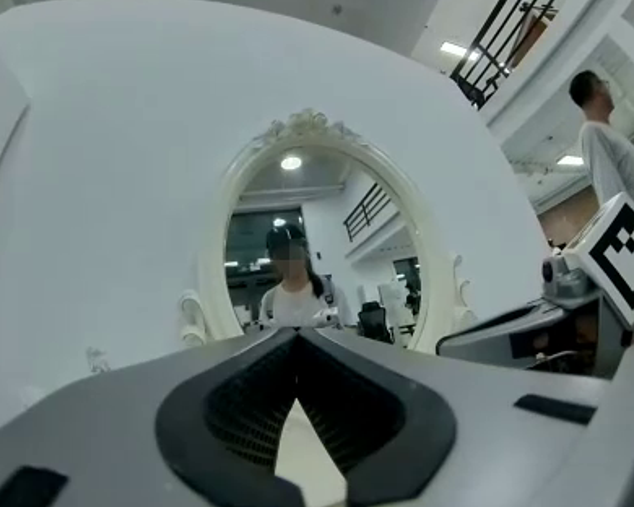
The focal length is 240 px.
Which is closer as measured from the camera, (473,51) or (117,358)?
(117,358)

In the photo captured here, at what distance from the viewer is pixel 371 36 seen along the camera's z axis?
3079 mm

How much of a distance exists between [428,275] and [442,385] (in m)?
0.553

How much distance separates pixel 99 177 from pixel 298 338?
644 millimetres

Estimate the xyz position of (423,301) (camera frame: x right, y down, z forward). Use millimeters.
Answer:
(246, 115, 561)

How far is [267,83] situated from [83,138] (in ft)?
1.861

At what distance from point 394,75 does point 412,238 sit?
0.711 metres

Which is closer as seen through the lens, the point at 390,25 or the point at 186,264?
the point at 186,264

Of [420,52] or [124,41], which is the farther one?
[420,52]

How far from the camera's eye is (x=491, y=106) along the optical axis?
215.2cm

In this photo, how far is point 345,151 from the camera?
0.598 meters

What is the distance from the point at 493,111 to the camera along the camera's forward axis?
2.145 m

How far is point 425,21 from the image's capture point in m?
2.769

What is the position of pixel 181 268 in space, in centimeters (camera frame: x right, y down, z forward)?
(-26.2, 3.7, 44.0)

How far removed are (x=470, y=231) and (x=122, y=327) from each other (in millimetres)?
858

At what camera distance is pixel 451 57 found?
10.949 feet

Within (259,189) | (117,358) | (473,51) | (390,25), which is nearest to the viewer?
(117,358)

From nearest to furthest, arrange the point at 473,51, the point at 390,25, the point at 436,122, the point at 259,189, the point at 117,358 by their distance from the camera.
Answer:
the point at 117,358 → the point at 259,189 → the point at 436,122 → the point at 473,51 → the point at 390,25

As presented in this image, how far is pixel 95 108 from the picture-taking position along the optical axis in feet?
1.563

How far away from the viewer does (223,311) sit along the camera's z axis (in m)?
0.424

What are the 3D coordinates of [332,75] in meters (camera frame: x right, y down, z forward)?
(0.065, -0.605, 0.703)

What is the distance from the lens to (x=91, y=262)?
0.398m

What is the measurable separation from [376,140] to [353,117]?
0.330 feet
